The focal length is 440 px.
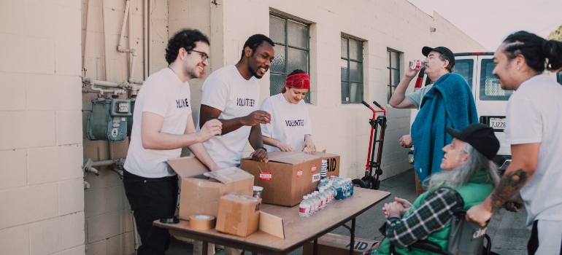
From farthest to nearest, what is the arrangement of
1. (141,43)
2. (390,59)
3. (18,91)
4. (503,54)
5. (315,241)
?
(390,59), (141,43), (315,241), (18,91), (503,54)

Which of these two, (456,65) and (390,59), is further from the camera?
(390,59)

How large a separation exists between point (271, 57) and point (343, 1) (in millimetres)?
3896

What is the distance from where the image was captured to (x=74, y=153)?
314 cm

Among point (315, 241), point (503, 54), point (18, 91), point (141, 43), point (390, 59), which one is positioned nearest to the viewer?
point (503, 54)

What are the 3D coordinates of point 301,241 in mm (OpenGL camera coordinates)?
(103, -584, -2258)

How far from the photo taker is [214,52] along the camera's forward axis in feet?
14.7

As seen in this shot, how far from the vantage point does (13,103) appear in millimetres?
2756

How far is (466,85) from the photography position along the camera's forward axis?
3.62 meters

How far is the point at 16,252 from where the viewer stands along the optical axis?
280cm

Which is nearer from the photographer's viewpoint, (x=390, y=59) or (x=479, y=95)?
(x=479, y=95)

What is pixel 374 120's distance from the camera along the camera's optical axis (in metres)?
7.05

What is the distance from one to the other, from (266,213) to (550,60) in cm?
170

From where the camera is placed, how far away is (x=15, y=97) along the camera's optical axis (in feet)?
9.07

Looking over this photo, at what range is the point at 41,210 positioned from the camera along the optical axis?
9.63 feet

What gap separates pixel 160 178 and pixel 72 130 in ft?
2.98

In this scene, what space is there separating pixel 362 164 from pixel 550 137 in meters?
5.76

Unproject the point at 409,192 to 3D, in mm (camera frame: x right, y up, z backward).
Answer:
(2165, -1104, -7469)

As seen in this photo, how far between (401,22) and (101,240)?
25.0ft

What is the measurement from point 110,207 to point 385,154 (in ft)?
19.1

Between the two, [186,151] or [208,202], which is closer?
[208,202]

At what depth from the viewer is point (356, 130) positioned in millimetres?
7594

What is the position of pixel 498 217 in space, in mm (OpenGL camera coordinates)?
(1273, -528, -2590)
